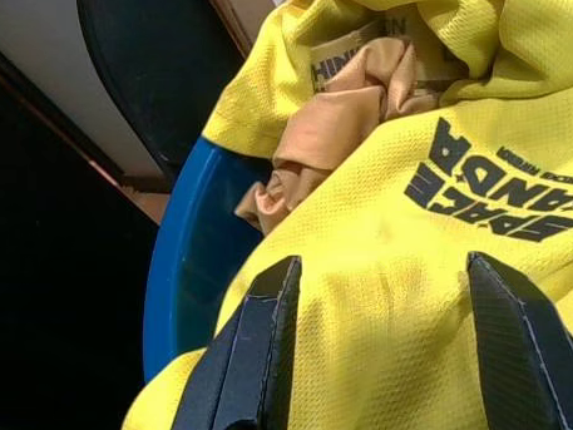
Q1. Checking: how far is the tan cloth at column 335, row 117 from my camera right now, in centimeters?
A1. Approx. 20.3 cm

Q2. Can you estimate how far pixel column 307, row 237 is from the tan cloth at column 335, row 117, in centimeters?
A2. Approx. 5.3 cm

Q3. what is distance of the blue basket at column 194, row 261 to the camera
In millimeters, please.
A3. Approx. 230 mm

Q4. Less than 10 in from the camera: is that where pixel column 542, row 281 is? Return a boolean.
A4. True

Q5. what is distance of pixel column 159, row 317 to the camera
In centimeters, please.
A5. Approx. 21.5 cm

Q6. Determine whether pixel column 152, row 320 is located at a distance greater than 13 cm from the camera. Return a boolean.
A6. True

